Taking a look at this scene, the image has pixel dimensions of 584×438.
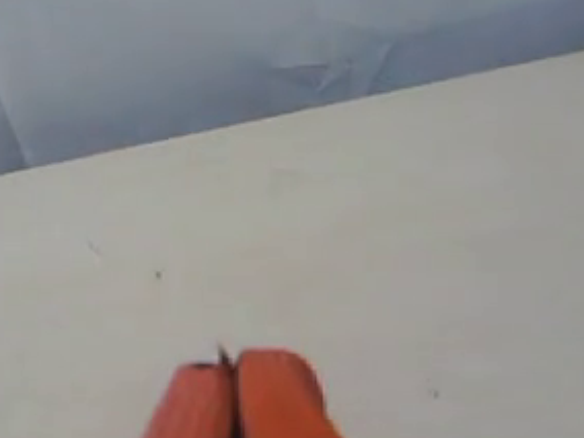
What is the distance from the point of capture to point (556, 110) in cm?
64.0

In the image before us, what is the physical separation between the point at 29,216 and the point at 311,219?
0.196m

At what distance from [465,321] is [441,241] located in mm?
71

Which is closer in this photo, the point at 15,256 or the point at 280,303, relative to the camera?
the point at 280,303

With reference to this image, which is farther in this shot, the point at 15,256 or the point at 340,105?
the point at 340,105

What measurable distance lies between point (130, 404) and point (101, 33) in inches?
13.82

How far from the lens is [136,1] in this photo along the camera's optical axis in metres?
0.716

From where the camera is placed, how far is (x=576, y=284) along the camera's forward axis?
0.479m

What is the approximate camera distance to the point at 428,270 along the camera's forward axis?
511 mm

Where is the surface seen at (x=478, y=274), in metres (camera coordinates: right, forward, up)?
(0.090, 0.500, -0.027)

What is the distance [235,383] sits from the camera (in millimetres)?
109

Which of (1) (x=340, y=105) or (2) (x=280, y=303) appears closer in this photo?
(2) (x=280, y=303)

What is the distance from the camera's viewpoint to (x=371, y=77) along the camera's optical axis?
755 mm

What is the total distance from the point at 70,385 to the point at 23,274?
123mm

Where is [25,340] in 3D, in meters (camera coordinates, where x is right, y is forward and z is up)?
(-0.139, 0.525, -0.063)

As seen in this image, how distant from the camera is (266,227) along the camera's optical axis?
22.78 inches

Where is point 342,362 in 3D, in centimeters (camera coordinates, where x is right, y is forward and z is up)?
(2.2, 46.0, -6.4)

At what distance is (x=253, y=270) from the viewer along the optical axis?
1.778ft

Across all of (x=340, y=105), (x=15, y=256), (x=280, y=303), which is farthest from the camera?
(x=340, y=105)

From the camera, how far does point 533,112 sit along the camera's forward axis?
64.3 centimetres

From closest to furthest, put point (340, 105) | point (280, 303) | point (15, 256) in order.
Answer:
point (280, 303) < point (15, 256) < point (340, 105)

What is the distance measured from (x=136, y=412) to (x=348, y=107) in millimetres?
316

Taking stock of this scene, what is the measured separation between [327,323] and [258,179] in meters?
0.169
